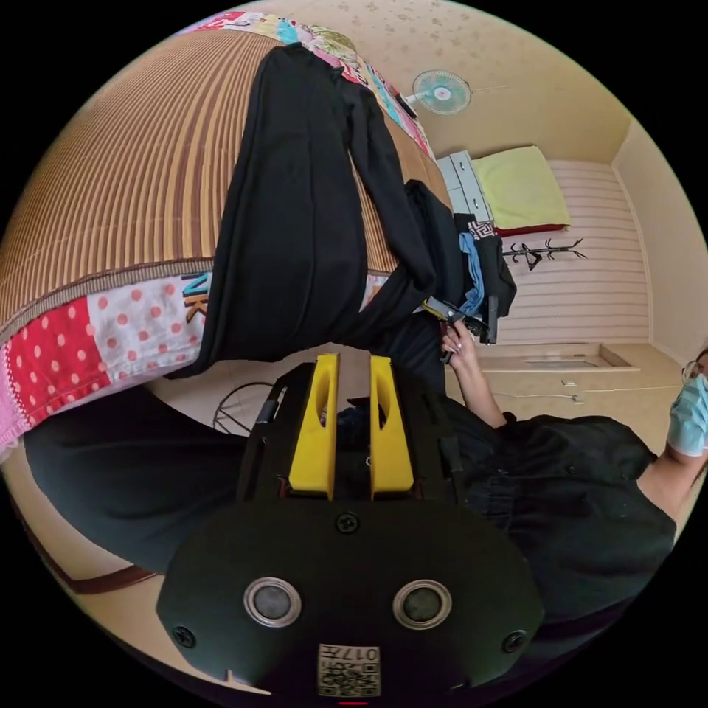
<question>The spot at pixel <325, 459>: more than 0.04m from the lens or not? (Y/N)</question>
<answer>Y.</answer>
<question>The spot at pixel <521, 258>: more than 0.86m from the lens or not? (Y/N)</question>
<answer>Y.</answer>
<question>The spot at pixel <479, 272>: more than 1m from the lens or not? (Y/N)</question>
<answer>N.</answer>
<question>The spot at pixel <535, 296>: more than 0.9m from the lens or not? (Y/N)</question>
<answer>Y.</answer>
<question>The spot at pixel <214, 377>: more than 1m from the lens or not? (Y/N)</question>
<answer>N.</answer>
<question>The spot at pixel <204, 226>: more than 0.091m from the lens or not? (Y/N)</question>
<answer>Y.</answer>
